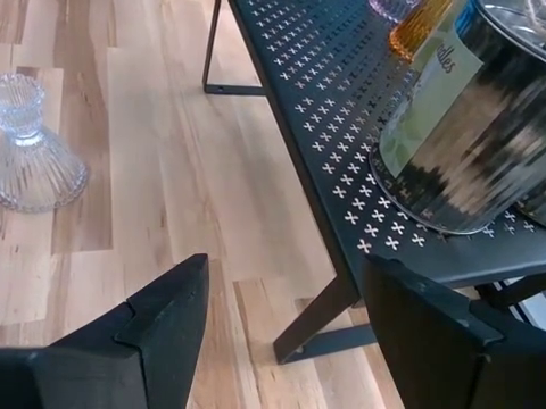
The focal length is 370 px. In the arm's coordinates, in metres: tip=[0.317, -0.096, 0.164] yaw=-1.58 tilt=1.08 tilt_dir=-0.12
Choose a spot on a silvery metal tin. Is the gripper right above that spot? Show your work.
Silvery metal tin: pixel (535, 98)
Going straight down, the gripper lands at: (213, 405)
Gap right in the image ~ 0.086 m
Gap up in the image ~ 0.061 m
Image right, in the arm's axes = (cos(yaw), sin(yaw)) = (cos(-1.58), sin(-1.58)) = (-0.009, -1.000)
Image up, in the arm's axes = (-sin(yaw), cos(yaw)) = (1.000, -0.009)
Move = gap right * image right + gap up * image up = 0.086 * (-0.009, -1.000) + 0.061 * (1.000, -0.009) = (0.060, -0.087) m
New position = tip + move = (0.317, -0.096) + (0.060, -0.087) = (0.377, -0.183) m
Distance to move = sqrt(0.060**2 + (-0.087)**2) = 0.106 m
Lined up (within 0.02 m)? 0.106 >= 0.02, so no
